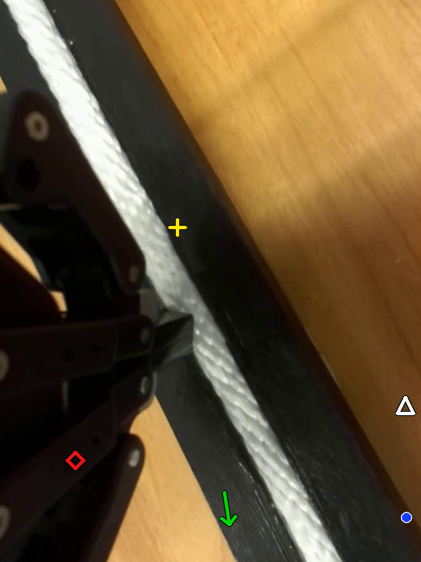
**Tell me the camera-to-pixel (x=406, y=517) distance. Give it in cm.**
Roughly 15.6 centimetres from the viewpoint.

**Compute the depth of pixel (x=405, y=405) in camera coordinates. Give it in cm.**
It's 19.8 centimetres away.

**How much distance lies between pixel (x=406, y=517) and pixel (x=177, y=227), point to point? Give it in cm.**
approx 13.4 centimetres

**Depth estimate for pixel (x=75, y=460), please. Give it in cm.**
9.2 centimetres, roughly.

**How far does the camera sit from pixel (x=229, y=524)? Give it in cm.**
Roughly 17.9 centimetres.

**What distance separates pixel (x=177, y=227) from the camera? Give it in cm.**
The camera is 17.7 centimetres from pixel (x=177, y=227).

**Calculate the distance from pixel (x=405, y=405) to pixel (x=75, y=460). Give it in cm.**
15.8 centimetres

